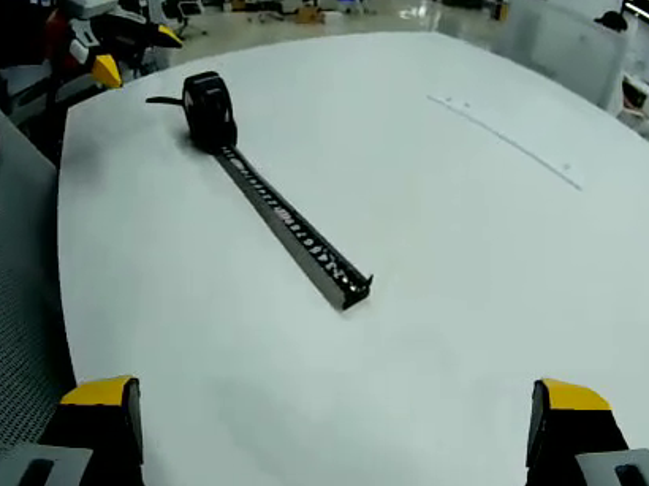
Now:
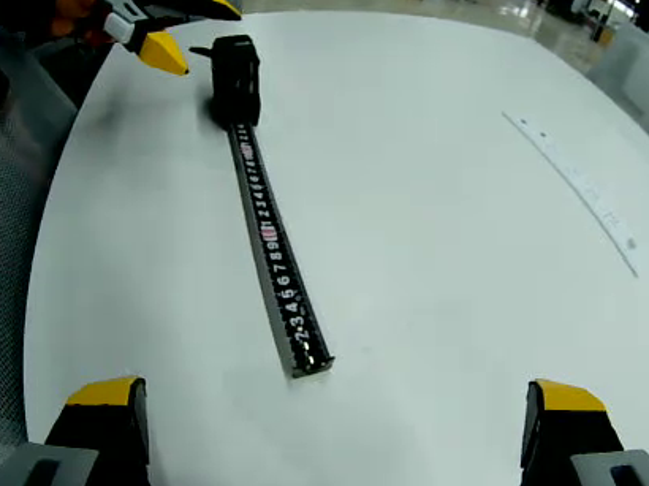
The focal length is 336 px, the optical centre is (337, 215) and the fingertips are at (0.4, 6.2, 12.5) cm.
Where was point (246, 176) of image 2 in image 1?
[243, 182]
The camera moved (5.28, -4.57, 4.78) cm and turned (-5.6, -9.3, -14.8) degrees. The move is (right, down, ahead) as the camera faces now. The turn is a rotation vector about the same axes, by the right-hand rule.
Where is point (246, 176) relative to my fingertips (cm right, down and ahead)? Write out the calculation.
Same point in image 1: (243, 182)
Lens distortion: small
With the camera's turn undone = (243, 182) rotated by (5.6, 9.3, 14.8) degrees = (314, 134)
Parallax in x = 314 - 246 = 68 px
Pixels from centre = 314 - 337 = -23 px
Depth = (focal length * move right - pixels from centre * move ahead) / parallax = (336 * 5.28 - (-23) * 4.78) / 68 = (1774.08 - (-109.94)) / 68 = 1884.02 / 68 = 27.7 cm
Right of the camera: about -7.7 cm
Down from the camera: about -3.3 cm
From the fingertips = (right, down, depth) - fingertips = (-7.7, -3.3, 27.7) - (0.4, 6.2, 12.5) = (-8.1, -9.5, 15.2) cm
Between the fingers? no
